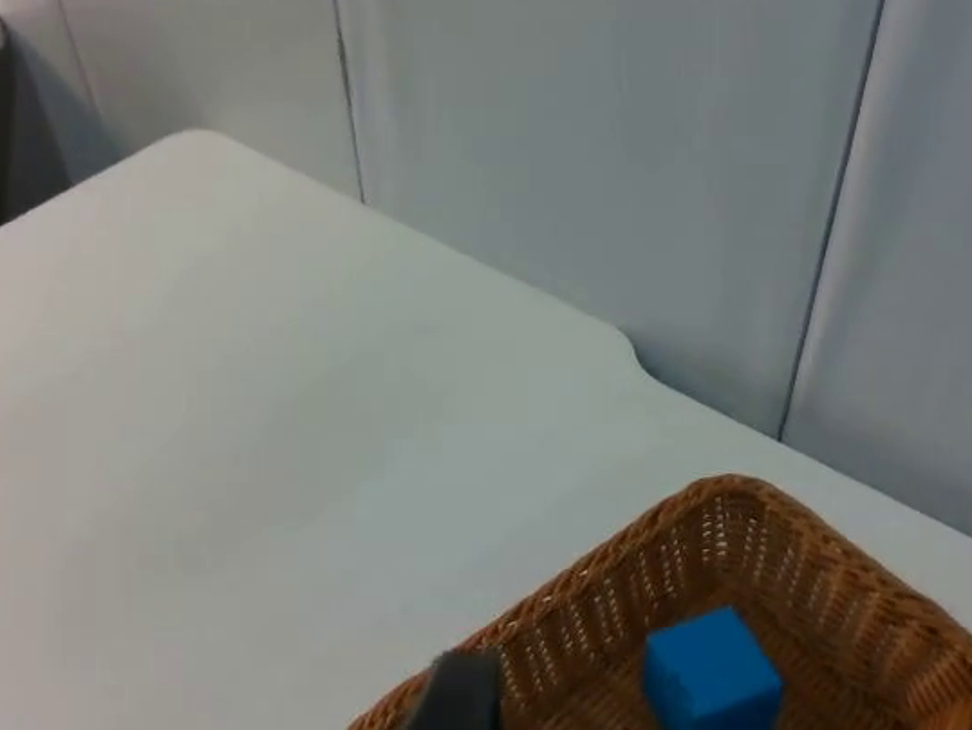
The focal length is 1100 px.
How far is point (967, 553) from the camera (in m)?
0.665
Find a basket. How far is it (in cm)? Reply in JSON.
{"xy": [895, 701], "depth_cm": 57.6}
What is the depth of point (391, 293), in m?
0.854
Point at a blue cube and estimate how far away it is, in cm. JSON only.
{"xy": [710, 680], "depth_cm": 53.7}
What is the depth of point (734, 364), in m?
0.759
